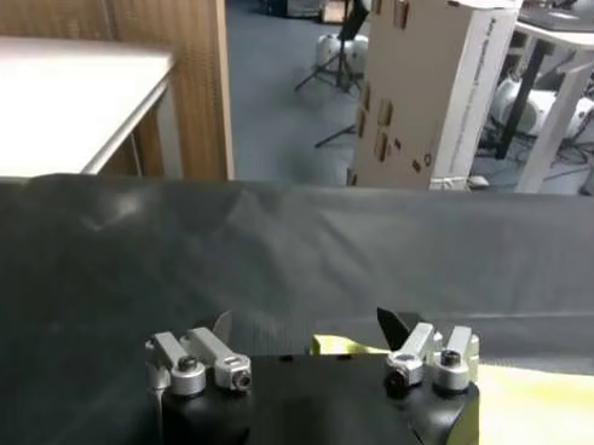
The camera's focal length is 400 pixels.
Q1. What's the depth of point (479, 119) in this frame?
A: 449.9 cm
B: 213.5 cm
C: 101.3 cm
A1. C

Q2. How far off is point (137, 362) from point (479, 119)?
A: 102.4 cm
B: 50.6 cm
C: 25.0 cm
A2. A

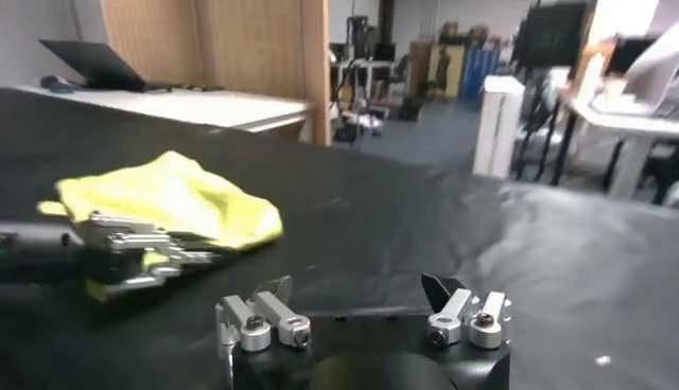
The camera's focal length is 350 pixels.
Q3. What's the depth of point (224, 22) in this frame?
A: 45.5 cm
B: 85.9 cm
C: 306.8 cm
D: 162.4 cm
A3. D

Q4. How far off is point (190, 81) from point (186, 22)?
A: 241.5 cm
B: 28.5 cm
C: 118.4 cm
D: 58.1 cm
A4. B

